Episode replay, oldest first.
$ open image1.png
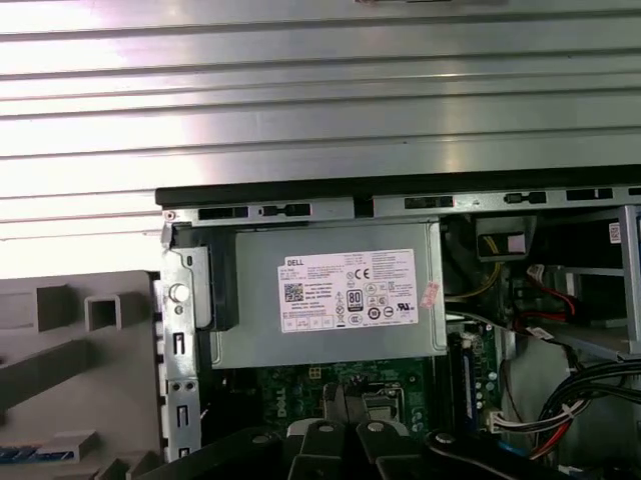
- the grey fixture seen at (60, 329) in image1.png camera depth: 368 mm
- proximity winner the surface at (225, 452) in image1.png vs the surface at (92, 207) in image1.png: The surface at (225, 452) in image1.png
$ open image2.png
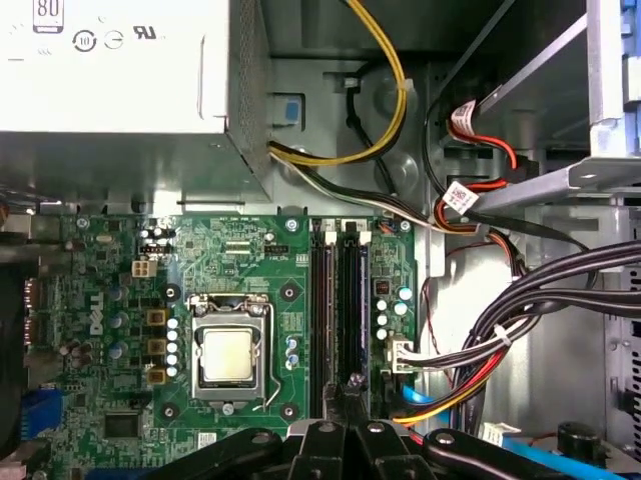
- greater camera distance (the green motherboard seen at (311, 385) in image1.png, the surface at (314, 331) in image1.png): The green motherboard seen at (311, 385) in image1.png
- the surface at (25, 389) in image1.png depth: 287 mm
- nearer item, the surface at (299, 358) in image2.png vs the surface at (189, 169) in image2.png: The surface at (189, 169) in image2.png
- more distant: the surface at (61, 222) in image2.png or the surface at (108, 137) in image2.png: The surface at (61, 222) in image2.png
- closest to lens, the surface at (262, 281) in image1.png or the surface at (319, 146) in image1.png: The surface at (262, 281) in image1.png
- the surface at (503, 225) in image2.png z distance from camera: 194 mm
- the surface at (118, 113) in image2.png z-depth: 112 mm
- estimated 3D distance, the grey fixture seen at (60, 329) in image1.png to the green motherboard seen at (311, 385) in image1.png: 240 mm
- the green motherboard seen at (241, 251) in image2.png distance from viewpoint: 254 mm
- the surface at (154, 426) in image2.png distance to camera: 248 mm
